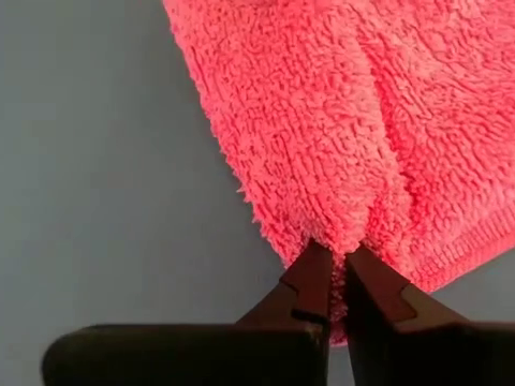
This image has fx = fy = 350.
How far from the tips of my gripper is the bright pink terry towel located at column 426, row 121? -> 54 mm
